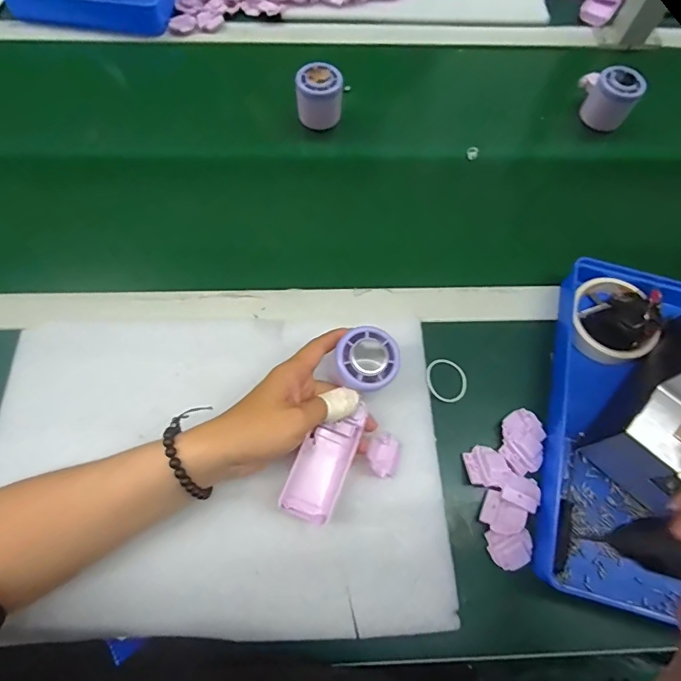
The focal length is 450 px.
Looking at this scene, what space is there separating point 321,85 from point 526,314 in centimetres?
36.3

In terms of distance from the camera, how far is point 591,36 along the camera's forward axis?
66.7 cm

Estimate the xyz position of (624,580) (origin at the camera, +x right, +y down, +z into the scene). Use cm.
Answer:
(23.8, 20.2, 37.5)

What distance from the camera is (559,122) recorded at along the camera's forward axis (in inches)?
24.63

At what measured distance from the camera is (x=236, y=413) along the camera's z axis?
0.349 meters

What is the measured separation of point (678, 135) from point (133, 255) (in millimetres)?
972

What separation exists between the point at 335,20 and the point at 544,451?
0.652m

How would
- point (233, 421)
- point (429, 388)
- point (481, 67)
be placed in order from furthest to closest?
point (481, 67) → point (429, 388) → point (233, 421)

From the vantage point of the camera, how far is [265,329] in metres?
0.462

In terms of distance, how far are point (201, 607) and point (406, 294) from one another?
35.0cm

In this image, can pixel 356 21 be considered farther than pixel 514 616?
Yes

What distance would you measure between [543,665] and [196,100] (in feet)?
3.580

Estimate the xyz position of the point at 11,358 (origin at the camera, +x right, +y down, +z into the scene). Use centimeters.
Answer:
(-31.8, 1.7, 43.2)

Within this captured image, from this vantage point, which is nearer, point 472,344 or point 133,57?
point 472,344

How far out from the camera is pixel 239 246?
0.975m

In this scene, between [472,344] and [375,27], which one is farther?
[375,27]

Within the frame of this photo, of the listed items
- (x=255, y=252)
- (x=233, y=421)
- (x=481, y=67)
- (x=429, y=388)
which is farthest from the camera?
(x=255, y=252)

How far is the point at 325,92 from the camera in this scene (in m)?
0.540

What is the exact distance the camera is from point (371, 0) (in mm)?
662

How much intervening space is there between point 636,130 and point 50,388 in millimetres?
769

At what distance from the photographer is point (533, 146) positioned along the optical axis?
2.048 feet

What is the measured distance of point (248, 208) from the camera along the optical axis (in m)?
0.932

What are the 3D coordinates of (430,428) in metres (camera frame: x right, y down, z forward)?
(0.085, 0.083, 0.420)
